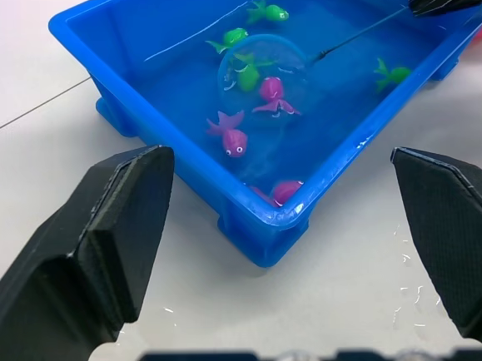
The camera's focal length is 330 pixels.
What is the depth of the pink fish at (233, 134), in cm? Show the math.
Actual size ≈ 2.3 cm
Edge pixels: (214, 135), (245, 134)
Apparent size = √((245 - 214)² + (135 - 134)²) = 31 px
Distance = focal length × actual size / apparent size = 330 × 2.3 / 31 = 24.5 cm
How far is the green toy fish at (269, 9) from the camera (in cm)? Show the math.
Actual size ≈ 3.0 cm
Edge pixels: (248, 11), (281, 9)
Apparent size = √((281 - 248)² + (11 - 9)²) = 33 px
Distance = focal length × actual size / apparent size = 330 × 3.0 / 33 = 30.0 cm
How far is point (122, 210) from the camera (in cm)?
6.2
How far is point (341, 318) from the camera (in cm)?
20.1
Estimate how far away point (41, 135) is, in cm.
25.3
